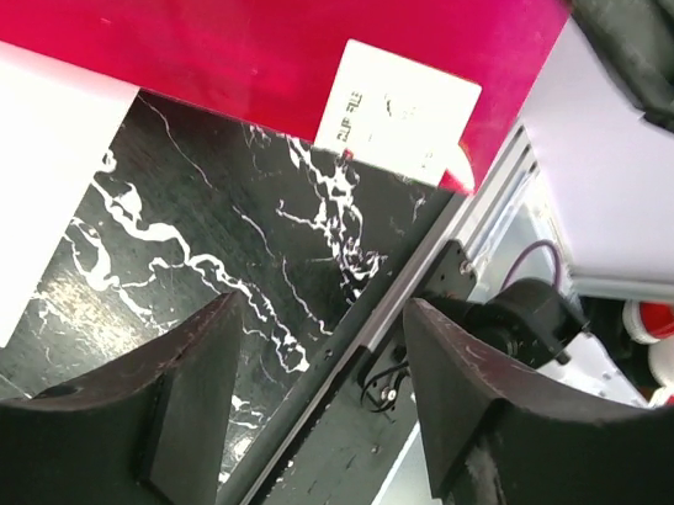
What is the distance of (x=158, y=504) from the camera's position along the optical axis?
3.05 inches

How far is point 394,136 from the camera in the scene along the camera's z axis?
0.228 metres

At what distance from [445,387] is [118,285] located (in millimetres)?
261

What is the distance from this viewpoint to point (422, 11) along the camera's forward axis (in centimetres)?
20.4

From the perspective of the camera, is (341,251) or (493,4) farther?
(341,251)

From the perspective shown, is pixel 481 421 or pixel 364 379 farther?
pixel 364 379

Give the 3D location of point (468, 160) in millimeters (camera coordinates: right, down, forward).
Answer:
(65, -45, 237)

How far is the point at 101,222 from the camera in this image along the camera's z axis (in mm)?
296

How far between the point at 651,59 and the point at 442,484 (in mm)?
212

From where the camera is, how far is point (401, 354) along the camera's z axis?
1.574 ft

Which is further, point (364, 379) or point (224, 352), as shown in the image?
point (364, 379)

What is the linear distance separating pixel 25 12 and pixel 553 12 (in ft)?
0.791

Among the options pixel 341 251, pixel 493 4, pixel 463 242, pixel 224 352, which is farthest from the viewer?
pixel 463 242

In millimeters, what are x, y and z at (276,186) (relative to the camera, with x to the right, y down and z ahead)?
(-48, -53, 383)

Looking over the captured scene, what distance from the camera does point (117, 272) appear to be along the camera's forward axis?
305 millimetres

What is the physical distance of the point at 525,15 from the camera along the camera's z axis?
0.210 meters

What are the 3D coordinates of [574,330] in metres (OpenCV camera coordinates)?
(0.199, 0.065, 0.402)

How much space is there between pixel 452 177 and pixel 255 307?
19.9 centimetres

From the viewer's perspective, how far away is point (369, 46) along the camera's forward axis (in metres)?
0.209

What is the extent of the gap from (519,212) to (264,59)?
1.677ft

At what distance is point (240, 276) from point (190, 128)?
4.48 inches

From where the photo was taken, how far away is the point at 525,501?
64 millimetres

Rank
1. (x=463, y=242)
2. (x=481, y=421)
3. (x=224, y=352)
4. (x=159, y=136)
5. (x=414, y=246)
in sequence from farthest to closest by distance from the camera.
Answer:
(x=463, y=242) → (x=414, y=246) → (x=159, y=136) → (x=224, y=352) → (x=481, y=421)
